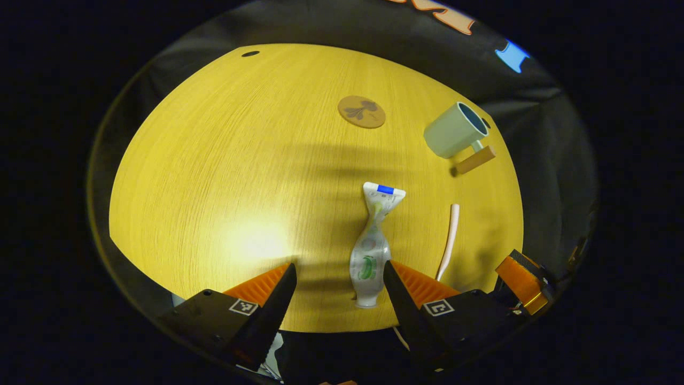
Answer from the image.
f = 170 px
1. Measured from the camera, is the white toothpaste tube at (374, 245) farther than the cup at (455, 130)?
nope
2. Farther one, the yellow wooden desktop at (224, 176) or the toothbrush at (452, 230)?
toothbrush
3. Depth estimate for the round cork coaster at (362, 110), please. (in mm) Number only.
235
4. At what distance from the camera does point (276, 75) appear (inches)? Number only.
8.4
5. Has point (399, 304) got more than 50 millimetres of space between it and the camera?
yep
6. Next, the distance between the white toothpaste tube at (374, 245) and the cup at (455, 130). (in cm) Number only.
22.1
